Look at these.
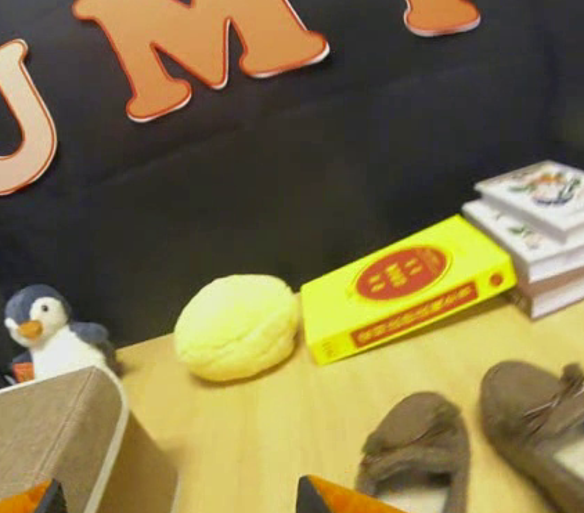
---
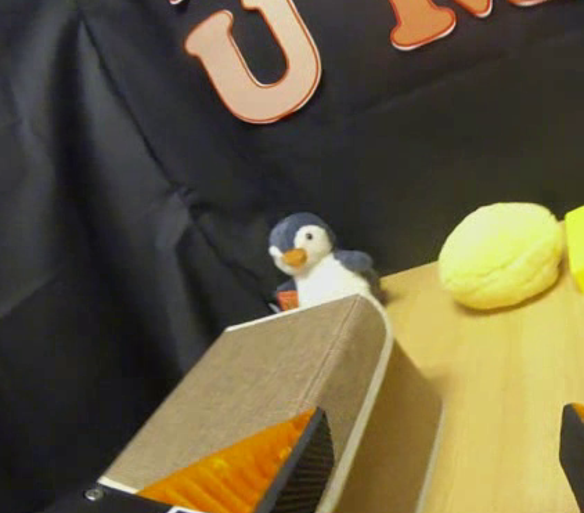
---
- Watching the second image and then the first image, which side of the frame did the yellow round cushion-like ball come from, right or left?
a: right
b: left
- a
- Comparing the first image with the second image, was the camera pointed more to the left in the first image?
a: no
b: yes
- a
